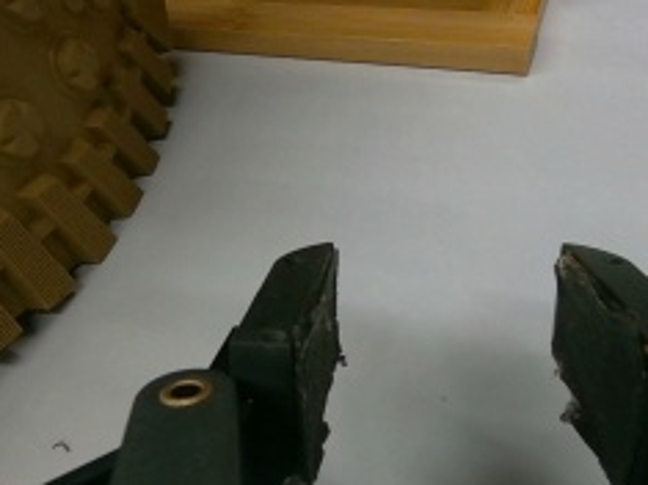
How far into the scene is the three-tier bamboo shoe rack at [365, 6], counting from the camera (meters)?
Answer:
It's roughly 0.214 m from the lens.
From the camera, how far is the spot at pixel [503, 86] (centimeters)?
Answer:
Somewhere near 19.0 cm.
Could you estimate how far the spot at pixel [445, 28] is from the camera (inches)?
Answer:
Looks like 7.8 in.
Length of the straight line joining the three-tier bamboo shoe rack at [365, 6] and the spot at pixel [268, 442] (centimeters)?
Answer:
Roughly 17.8 cm.
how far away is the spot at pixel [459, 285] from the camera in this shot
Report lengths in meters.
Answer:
About 0.146 m.
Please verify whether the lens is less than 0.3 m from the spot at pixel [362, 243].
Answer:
yes
